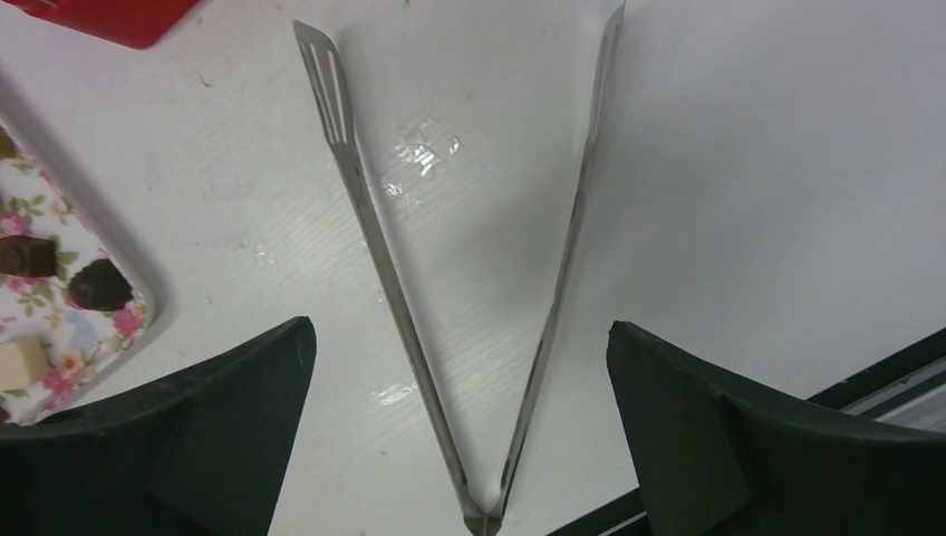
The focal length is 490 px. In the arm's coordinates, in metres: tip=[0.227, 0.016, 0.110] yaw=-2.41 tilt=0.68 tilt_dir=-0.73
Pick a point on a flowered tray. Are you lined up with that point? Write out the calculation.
Flowered tray: at (87, 337)
Where the gripper would land if lowered straight down: (481, 262)
Gap right in the image ≈ -0.228 m
Gap up in the image ≈ -0.048 m
Image right, in the arm's axes = (cos(yaw), sin(yaw)) = (cos(-2.41), sin(-2.41)) = (-0.744, -0.668)
Image up, in the arm's axes = (-sin(yaw), cos(yaw)) = (0.668, -0.744)
Move = gap right × image right + gap up × image up = -0.228 × (-0.744, -0.668) + (-0.048) × (0.668, -0.744) = (0.138, 0.188) m
New position = tip + move = (0.227, 0.016) + (0.138, 0.188) = (0.365, 0.204) m
Distance to move = √(0.138² + 0.188²) = 0.233 m
Lined up (within 0.02 m)? 0.233 ≥ 0.02, so no
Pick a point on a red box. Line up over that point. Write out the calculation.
Red box: at (129, 22)
Where the gripper would land if lowered straight down: (481, 262)
Gap right in the image ≈ -0.165 m
Gap up in the image ≈ 0.116 m
Image right, in the arm's axes = (cos(yaw), sin(yaw)) = (cos(-2.41), sin(-2.41)) = (-0.744, -0.668)
Image up, in the arm's axes = (-sin(yaw), cos(yaw)) = (0.668, -0.744)
Move = gap right × image right + gap up × image up = -0.165 × (-0.744, -0.668) + 0.116 × (0.668, -0.744) = (0.200, 0.024) m
New position = tip + move = (0.227, 0.016) + (0.200, 0.024) = (0.427, 0.040) m
Distance to move = √(0.200² + 0.024²) = 0.201 m
Lined up before moving (within 0.02 m)? 0.201 ≥ 0.02, so no
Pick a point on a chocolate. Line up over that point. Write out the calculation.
Chocolate: at (99, 289)
Where the gripper would land if lowered straight down: (481, 262)
Gap right in the image ≈ -0.205 m
Gap up in the image ≈ -0.015 m
Image right, in the arm's axes = (cos(yaw), sin(yaw)) = (cos(-2.41), sin(-2.41)) = (-0.744, -0.668)
Image up, in the arm's axes = (-sin(yaw), cos(yaw)) = (0.668, -0.744)
Move = gap right × image right + gap up × image up = -0.205 × (-0.744, -0.668) + (-0.015) × (0.668, -0.744) = (0.142, 0.148) m
New position = tip + move = (0.227, 0.016) + (0.142, 0.148) = (0.369, 0.164) m
Distance to move = √(0.142² + 0.148²) = 0.205 m
Lined up before moving (within 0.02 m)? 0.205 ≥ 0.02, so no
